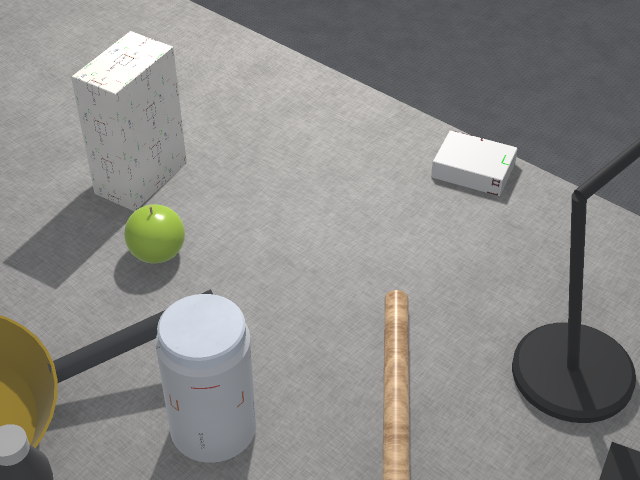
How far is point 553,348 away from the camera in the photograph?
1.068m

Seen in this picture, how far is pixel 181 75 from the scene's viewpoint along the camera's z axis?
1.426 m

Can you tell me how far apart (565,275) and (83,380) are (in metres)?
0.526

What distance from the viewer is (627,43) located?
10.269 feet

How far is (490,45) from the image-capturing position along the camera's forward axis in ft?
10.244

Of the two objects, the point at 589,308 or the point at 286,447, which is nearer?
the point at 286,447

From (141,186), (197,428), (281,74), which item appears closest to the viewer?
(197,428)

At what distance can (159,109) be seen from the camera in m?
1.201

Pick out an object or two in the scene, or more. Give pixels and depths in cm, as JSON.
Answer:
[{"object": "box", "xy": [474, 162], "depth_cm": 125.9}]

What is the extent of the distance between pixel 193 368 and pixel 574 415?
374mm

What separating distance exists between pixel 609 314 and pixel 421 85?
6.327 feet

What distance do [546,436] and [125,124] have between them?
548mm

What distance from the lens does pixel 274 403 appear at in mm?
1042

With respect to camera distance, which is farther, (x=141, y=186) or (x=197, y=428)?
(x=141, y=186)

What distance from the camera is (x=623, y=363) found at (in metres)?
1.054

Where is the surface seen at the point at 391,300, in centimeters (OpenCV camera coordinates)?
(7.4, 6.3, 110.6)

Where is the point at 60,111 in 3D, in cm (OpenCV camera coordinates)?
(-33.5, -16.6, 137.1)

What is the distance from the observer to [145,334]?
40.57 inches
